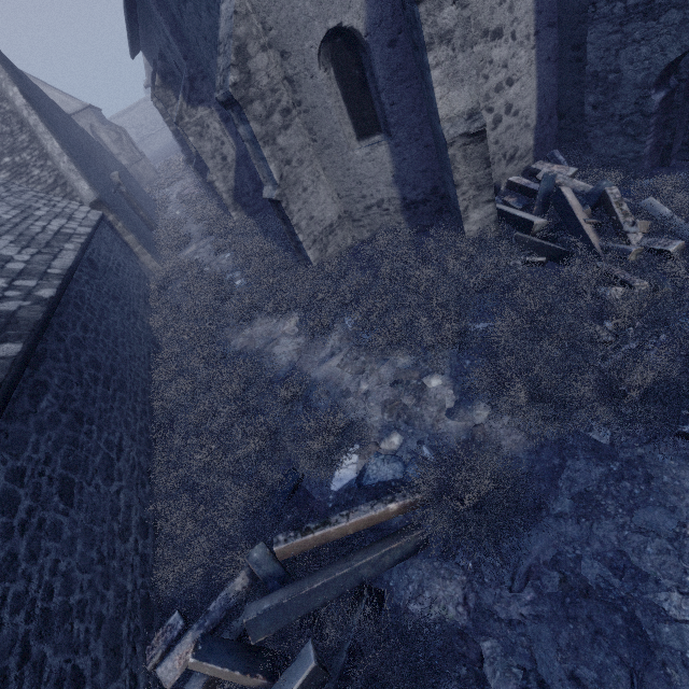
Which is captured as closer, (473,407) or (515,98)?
(473,407)

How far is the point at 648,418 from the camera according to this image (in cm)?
360

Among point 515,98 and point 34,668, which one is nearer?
point 34,668

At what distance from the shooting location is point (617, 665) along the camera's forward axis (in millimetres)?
2627

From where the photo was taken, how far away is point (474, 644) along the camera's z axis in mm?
2994

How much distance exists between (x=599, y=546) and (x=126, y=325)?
9630 mm

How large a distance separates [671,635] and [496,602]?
4.03ft

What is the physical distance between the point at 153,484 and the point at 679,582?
21.2ft

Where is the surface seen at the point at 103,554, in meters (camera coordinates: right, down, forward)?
(-2.79, 2.44, 4.00)

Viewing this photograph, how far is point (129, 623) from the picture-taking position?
12.3 feet

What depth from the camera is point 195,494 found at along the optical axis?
5008 millimetres

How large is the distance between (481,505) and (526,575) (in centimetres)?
66

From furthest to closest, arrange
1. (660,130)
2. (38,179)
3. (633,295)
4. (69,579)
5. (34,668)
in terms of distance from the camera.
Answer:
(38,179) → (660,130) → (633,295) → (69,579) → (34,668)

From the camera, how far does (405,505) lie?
3.87m

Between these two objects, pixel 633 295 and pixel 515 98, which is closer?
pixel 633 295

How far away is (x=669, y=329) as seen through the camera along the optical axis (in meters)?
3.80

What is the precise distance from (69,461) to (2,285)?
3748 millimetres

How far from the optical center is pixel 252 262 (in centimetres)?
1020

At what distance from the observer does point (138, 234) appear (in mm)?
14047

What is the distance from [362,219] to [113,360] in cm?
630

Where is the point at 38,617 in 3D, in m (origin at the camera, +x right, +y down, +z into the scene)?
(-2.70, 2.41, 3.04)

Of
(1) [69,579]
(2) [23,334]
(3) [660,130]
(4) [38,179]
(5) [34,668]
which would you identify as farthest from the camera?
(4) [38,179]

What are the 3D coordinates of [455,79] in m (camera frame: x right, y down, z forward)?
(1.64, -3.91, 5.07)
